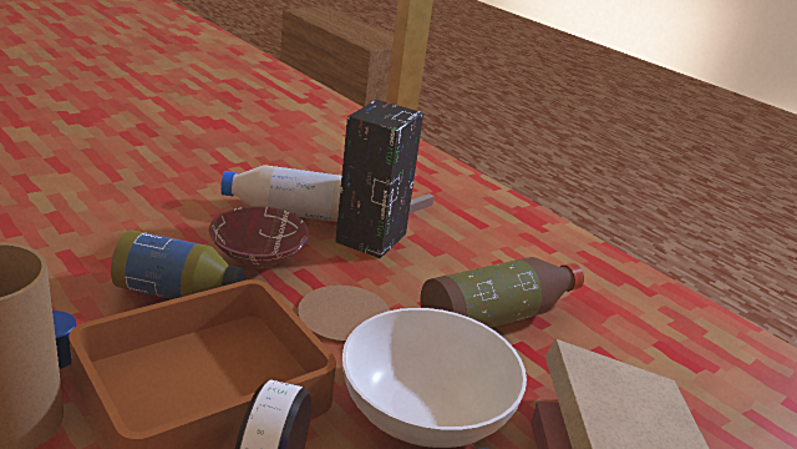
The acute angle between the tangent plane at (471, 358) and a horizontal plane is 51 deg.
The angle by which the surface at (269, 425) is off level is 31 deg.
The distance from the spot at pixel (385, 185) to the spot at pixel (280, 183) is 15 cm.
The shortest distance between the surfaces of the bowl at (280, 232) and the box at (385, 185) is 4 cm.
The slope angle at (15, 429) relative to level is 90 deg.
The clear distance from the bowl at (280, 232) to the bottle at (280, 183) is 3 cm.
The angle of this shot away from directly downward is 61 deg.
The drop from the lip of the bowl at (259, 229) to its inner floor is 4 cm.
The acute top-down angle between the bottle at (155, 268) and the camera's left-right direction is 11 deg.
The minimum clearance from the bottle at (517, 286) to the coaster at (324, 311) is 3 cm.
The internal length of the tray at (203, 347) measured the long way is 17 cm.
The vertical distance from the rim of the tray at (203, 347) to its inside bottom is 4 cm.
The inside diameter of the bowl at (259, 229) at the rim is 10 cm.
